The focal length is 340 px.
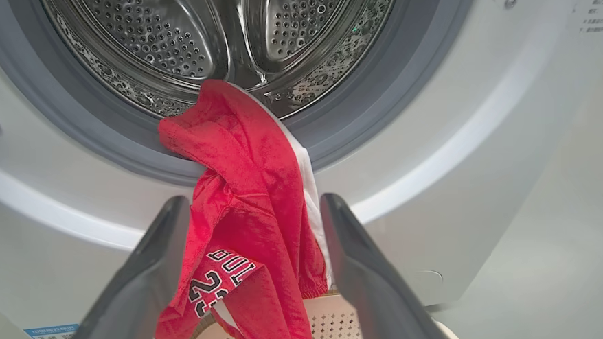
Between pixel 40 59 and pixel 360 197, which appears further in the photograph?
pixel 360 197

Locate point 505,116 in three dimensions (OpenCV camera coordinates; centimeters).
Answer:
(17.6, -4.6, 31.8)

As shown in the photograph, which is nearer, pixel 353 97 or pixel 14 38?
pixel 14 38

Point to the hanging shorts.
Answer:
[249, 179]

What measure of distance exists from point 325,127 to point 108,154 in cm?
19.6

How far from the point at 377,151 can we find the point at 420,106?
0.055 m

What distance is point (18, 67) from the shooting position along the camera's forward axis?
0.204 metres

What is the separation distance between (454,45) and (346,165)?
5.23 inches

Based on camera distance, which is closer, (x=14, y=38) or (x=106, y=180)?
(x=14, y=38)

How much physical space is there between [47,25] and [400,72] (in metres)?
0.272

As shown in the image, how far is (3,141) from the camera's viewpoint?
9.05 inches

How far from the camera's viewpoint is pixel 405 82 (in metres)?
0.297

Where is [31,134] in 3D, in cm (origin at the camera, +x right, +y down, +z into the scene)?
(-21.5, -2.8, 23.7)

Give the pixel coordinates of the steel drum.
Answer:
(167, 7)

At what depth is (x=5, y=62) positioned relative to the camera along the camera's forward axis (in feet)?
0.658

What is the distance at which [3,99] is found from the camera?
0.707ft

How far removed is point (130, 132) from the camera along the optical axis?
0.885ft

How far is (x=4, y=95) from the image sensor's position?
0.702ft

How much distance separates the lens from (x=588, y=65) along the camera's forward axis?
302 millimetres
